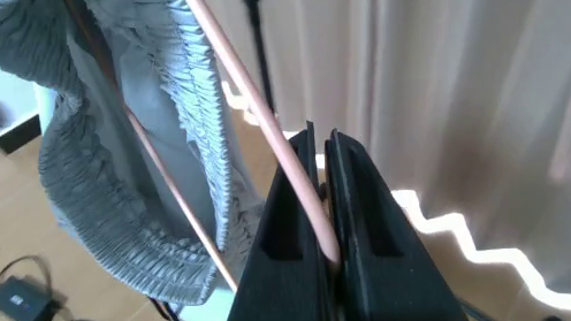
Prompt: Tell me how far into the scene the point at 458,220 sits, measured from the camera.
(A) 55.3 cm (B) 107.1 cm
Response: (B) 107.1 cm

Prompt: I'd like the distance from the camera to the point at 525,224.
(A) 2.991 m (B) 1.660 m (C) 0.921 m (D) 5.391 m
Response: (C) 0.921 m

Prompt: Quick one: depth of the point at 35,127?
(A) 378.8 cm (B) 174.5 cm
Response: (B) 174.5 cm

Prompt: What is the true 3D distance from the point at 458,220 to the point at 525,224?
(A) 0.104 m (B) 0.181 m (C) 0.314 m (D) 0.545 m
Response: (B) 0.181 m

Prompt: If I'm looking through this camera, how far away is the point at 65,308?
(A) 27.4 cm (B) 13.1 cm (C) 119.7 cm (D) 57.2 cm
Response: (C) 119.7 cm

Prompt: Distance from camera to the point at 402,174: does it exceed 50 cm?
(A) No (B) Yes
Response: (B) Yes

